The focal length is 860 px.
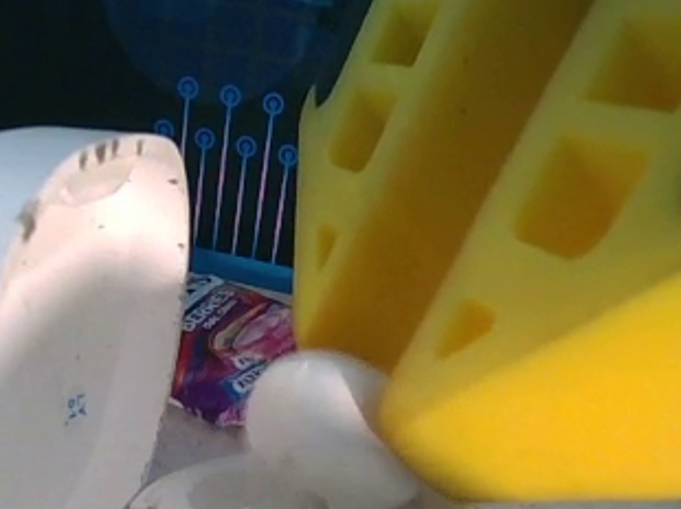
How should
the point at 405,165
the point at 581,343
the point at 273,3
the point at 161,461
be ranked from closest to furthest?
the point at 581,343, the point at 405,165, the point at 161,461, the point at 273,3

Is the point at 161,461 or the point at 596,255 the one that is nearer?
the point at 596,255

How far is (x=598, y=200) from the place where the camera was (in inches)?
2.90

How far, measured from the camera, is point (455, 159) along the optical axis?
9.6cm

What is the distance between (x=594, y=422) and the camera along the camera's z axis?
6.9 cm

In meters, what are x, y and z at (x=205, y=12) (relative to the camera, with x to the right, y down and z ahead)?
(-0.108, -0.191, 0.702)

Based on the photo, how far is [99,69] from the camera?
734mm

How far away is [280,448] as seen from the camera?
2.83 inches

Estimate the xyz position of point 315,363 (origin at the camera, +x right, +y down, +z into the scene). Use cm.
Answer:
(-0.2, 0.9, 7.4)

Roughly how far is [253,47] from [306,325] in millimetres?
638

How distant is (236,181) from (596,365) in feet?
2.26

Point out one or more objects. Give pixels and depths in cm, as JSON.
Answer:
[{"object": "held earbud", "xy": [315, 411], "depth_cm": 7.1}]

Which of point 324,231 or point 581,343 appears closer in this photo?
point 581,343

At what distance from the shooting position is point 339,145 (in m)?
0.10

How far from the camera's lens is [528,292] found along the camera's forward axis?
0.07 metres

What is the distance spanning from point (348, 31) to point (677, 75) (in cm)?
5.1

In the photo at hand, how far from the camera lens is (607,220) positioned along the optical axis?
0.243ft

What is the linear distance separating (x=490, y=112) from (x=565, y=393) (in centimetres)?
3.9
